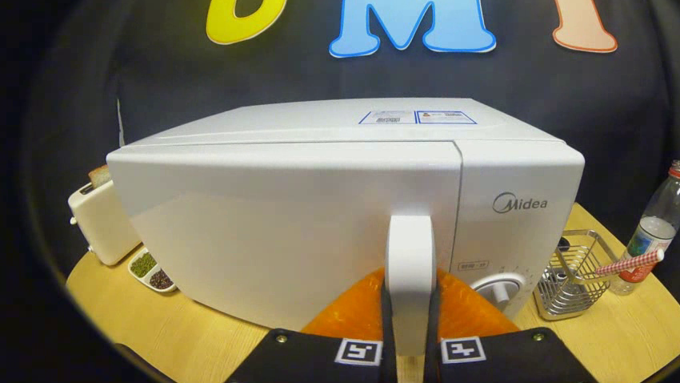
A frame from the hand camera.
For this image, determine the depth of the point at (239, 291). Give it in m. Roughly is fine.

0.20 m.

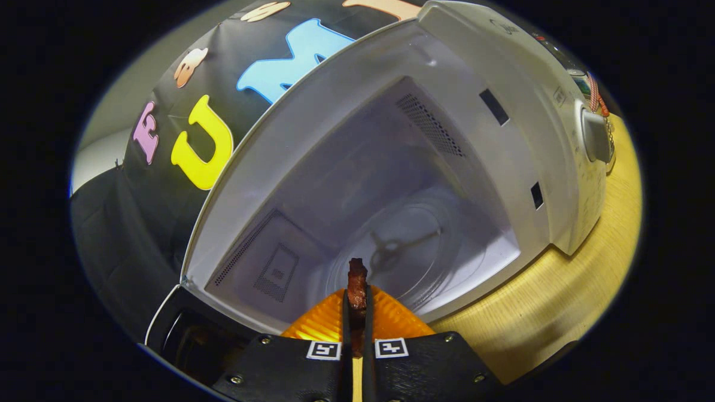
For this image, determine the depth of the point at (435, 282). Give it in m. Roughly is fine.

0.17 m.

